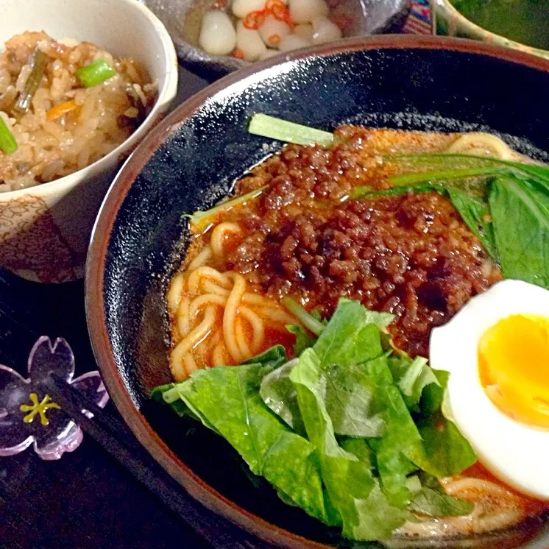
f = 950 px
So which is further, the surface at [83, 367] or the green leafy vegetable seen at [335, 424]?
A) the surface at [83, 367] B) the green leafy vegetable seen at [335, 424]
A
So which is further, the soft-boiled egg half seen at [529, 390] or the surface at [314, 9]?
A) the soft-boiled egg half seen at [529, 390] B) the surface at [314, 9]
B
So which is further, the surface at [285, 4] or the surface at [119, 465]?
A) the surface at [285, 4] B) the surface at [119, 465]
A
